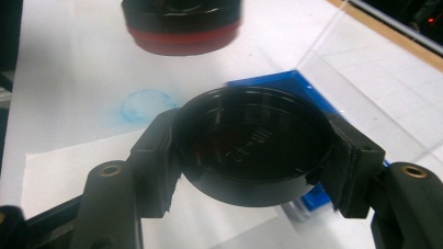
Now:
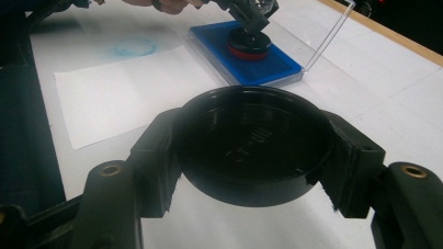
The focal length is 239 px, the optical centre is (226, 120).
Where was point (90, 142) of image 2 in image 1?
out of view
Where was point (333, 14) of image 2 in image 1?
[409, 59]
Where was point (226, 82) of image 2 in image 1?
hidden
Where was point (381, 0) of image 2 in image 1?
[430, 21]
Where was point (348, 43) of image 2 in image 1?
[439, 109]
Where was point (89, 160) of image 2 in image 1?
out of view
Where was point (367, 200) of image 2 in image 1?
on the gripper
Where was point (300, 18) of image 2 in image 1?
[368, 64]
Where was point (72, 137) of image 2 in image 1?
out of view
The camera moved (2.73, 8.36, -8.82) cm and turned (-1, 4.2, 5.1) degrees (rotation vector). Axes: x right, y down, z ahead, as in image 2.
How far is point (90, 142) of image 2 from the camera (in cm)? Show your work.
In image 1: out of view, so can't triangulate
Estimated depth: about 19.6 cm
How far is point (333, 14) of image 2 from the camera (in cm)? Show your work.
In image 1: (409, 59)
Lens distortion: small
Without the rotation = (409, 59) rotated by (1, -4.2, -5.1) degrees = (378, 43)
Disparity in x = 378 - 333 = 45 px
Pixels from centre = 378 - 226 = 152 px
Depth = (focal length * move right - pixels from centre * move ahead) / disparity = (239 * 2.73 - 152 * (-8.82)) / 45 = (652.47 - (-1340.64)) / 45 = 1993.11 / 45 = 44.3 cm
